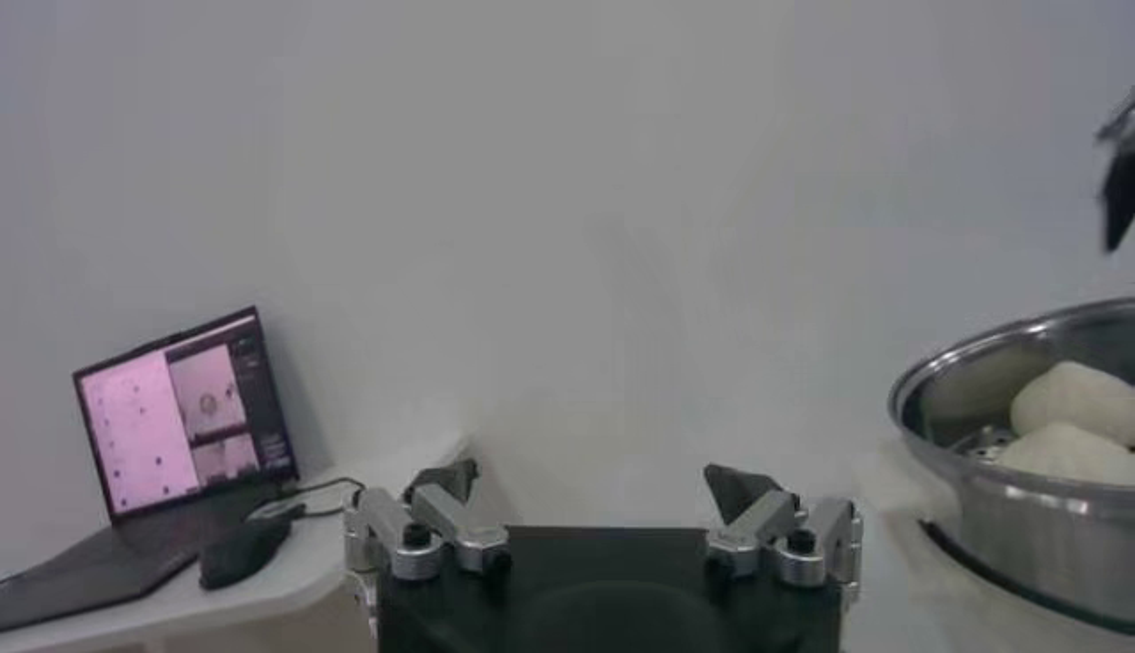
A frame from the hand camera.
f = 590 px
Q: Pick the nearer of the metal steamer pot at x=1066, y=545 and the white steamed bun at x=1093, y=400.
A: metal steamer pot
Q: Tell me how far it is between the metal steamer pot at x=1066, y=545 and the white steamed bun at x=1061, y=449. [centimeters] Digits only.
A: 8.0
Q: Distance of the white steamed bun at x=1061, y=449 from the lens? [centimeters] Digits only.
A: 32.6
